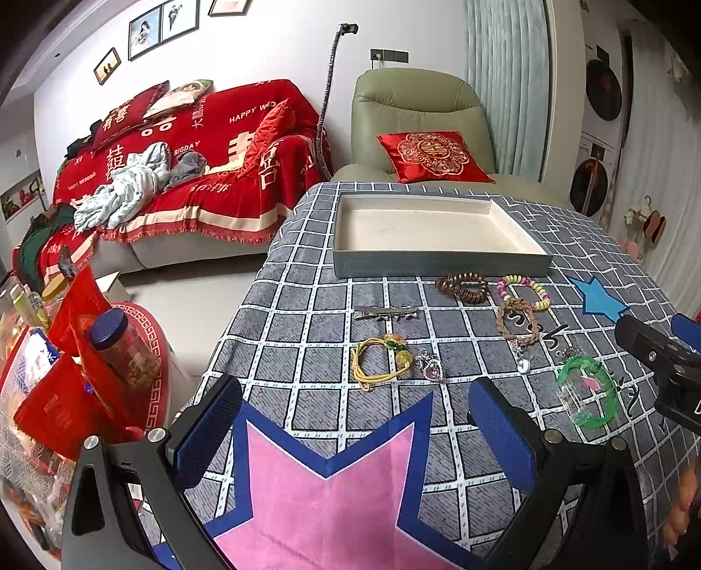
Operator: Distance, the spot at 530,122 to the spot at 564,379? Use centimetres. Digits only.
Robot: 137.9
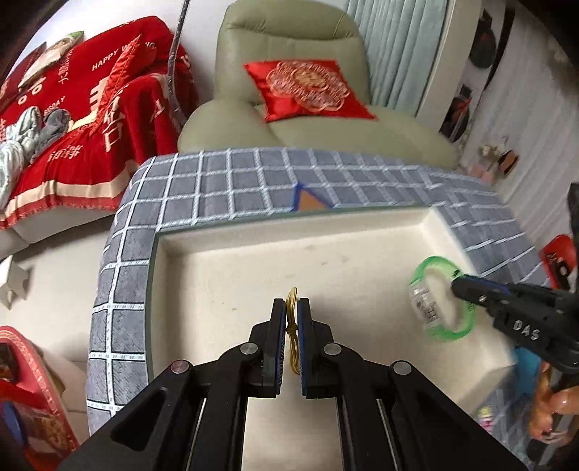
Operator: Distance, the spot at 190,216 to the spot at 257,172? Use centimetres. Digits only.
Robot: 10.5
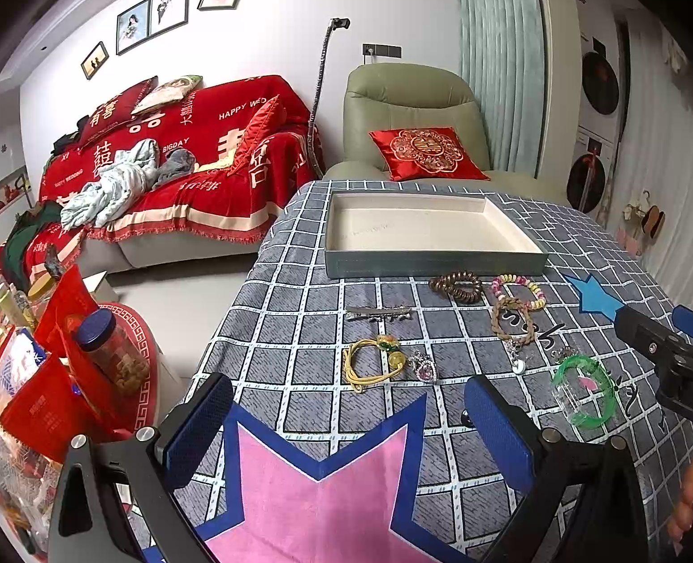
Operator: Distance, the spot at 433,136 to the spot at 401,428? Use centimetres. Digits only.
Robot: 121.9
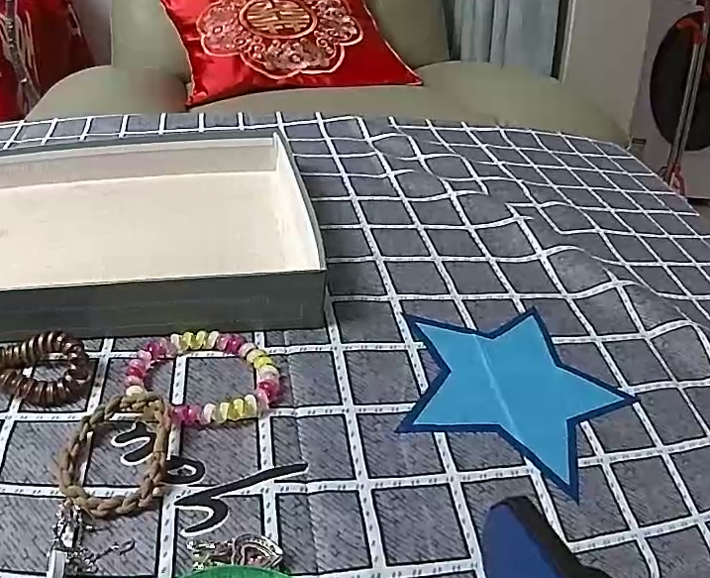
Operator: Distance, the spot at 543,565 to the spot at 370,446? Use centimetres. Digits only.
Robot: 17.4
